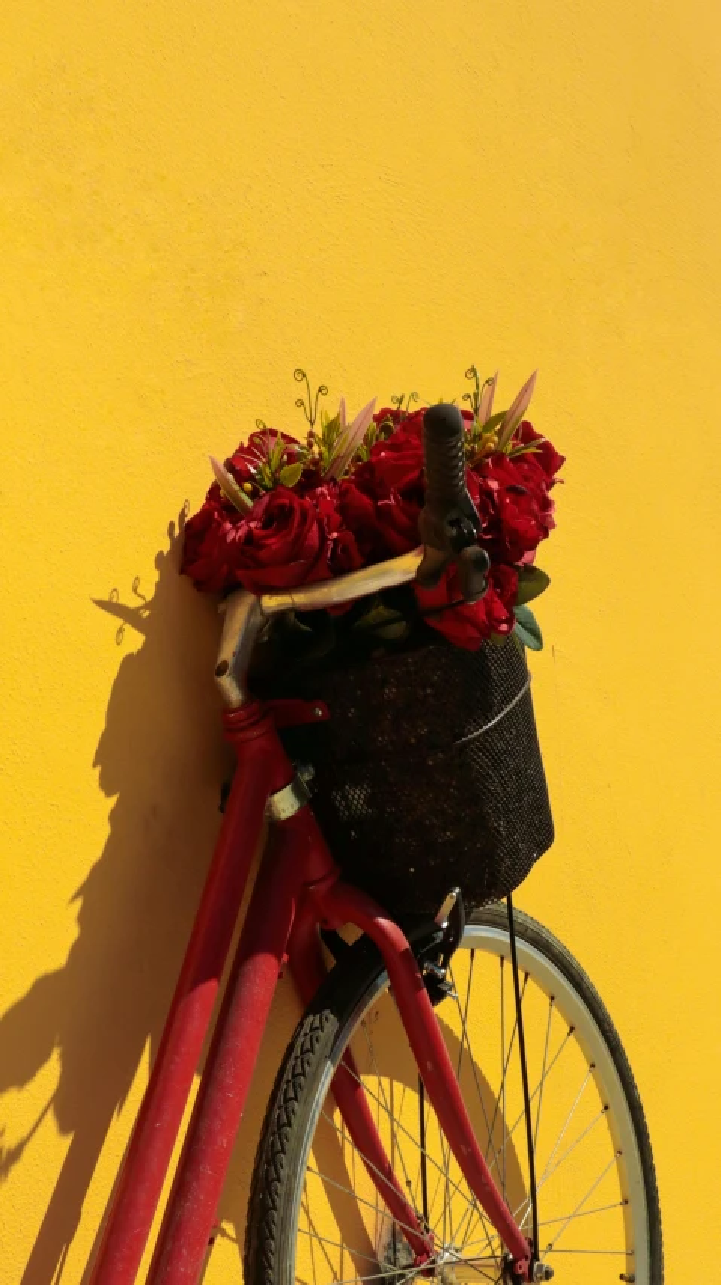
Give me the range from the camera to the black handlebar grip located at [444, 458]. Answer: It's 55.9 inches away.
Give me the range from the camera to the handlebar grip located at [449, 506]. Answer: It's 57.3 inches away.
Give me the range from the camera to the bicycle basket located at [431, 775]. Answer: It's 64.7 inches away.
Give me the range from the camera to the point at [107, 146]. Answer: It's 68.6 inches away.
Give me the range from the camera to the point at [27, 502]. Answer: It's 64.6 inches away.
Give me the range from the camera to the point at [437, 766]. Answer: It's 64.6 inches away.
